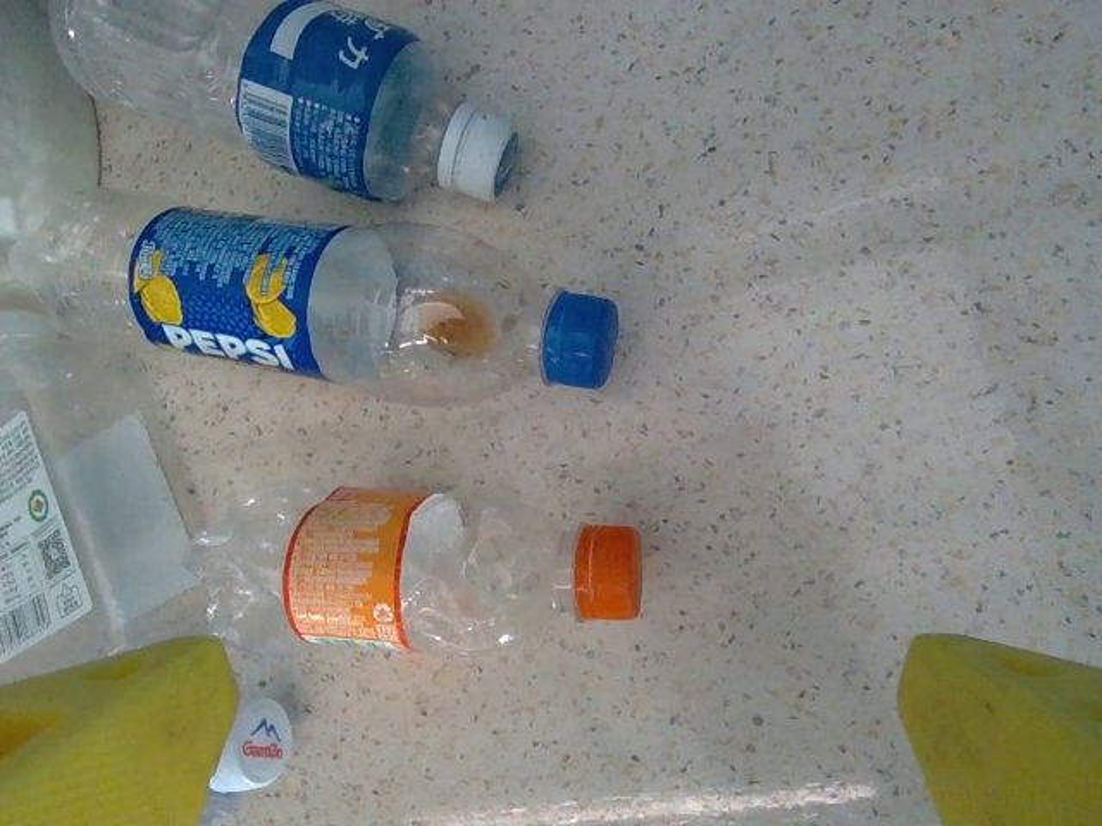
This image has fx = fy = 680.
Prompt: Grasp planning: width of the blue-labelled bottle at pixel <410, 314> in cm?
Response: 5.1 centimeters.

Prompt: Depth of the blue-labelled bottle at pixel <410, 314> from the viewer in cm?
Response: 20.8 centimeters.

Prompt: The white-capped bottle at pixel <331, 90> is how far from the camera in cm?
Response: 22.1 centimeters.

